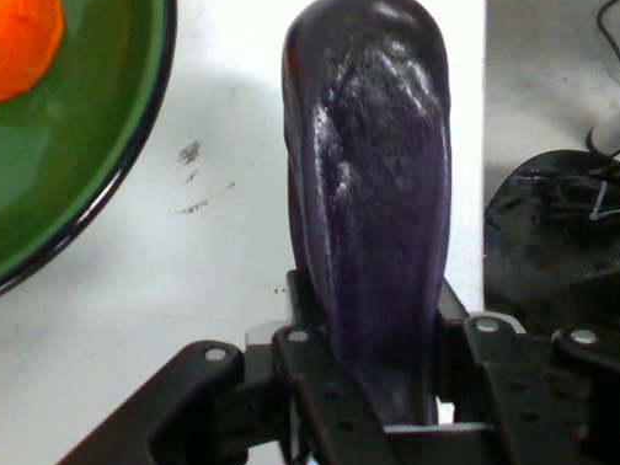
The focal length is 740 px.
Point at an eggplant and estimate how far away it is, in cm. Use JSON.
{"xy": [375, 199], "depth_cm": 16.2}
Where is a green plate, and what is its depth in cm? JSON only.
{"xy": [35, 262], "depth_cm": 22.8}
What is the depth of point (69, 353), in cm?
24.6
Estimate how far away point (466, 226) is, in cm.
26.1
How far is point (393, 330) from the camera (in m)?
0.167
